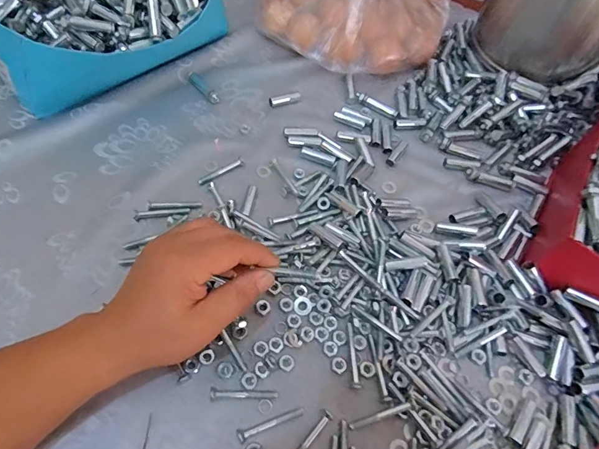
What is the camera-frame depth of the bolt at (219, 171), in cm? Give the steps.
Edges: (198, 184), (242, 161)
True size across the view ≈ 5.4 cm
Size in the image = √((242 − 198)² + (184 − 161)²) = 50 px
Focal length ≈ 420 px
Distance = focal length × true size ÷ size in the image = 420 × 5.4 ÷ 50 = 45.4 cm
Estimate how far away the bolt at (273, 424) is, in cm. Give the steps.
Edges: (237, 437), (303, 412)
True size across the view ≈ 5.6 cm
Size in the image = √((303 − 237)² + (437 − 412)²) = 71 px
Distance = focal length × true size ÷ size in the image = 420 × 5.6 ÷ 71 = 33.1 cm
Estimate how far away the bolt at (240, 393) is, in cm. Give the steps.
Edges: (209, 394), (278, 394)
True size across the view ≈ 5.6 cm
Size in the image = 278 − 209 = 69 px
Distance = focal length × true size ÷ size in the image = 420 × 5.6 ÷ 69 = 34.1 cm
